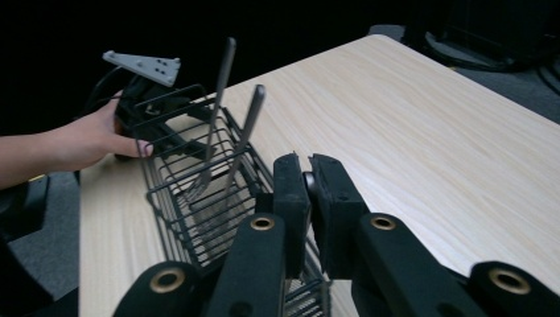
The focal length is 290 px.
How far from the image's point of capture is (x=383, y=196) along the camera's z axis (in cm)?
33.1

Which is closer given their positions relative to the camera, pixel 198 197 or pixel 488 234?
pixel 488 234

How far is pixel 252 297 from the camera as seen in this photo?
0.158 feet

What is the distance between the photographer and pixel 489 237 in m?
0.285

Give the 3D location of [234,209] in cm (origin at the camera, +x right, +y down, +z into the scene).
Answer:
(-5.3, 6.0, 33.9)

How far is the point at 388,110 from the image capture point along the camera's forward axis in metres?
0.430

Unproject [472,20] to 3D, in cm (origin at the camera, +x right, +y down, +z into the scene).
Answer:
(98.4, -70.4, 145.5)

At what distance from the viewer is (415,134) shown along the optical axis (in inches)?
15.44

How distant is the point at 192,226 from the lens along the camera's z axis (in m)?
0.324

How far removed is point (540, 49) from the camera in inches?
53.53

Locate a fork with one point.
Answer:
(218,105)

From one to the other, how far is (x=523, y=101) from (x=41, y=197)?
2177 mm

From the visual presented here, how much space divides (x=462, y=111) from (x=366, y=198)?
21.6 centimetres

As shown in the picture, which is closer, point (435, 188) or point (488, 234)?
point (488, 234)

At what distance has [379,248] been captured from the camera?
60 millimetres

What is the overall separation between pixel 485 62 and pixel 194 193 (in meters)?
1.755

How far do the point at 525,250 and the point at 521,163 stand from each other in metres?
0.120

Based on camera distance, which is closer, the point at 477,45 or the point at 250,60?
the point at 250,60
